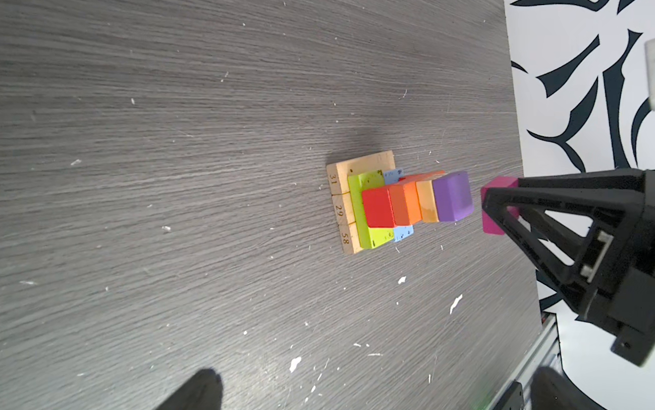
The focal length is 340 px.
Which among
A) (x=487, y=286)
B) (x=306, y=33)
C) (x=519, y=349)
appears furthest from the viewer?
(x=519, y=349)

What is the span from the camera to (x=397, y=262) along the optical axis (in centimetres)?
34.3

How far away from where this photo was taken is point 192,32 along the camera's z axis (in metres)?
0.229

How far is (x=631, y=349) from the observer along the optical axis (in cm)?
13.9

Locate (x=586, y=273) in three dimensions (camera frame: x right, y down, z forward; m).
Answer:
(0.132, 0.033, 0.157)

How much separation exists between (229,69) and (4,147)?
4.80 inches

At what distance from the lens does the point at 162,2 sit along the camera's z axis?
8.60 inches

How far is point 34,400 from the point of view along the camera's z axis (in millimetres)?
179

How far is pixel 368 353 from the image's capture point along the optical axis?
0.312 metres

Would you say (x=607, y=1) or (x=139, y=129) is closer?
(x=139, y=129)

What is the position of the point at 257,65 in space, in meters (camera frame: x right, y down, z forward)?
(-0.049, -0.097, 0.256)

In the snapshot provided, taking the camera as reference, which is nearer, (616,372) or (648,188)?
(648,188)

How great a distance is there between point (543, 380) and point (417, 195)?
6.57 inches

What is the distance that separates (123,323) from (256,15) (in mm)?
206

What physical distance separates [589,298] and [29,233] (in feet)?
0.899

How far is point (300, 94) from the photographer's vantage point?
279mm

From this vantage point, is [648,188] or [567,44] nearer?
[648,188]

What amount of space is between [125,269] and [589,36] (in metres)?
0.709

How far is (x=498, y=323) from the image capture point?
481 mm

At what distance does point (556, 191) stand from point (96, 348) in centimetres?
25.2

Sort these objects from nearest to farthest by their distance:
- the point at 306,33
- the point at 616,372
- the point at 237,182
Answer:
the point at 237,182 → the point at 306,33 → the point at 616,372

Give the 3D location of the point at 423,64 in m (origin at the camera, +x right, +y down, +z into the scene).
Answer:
(0.118, -0.159, 0.391)

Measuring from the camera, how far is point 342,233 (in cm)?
29.3
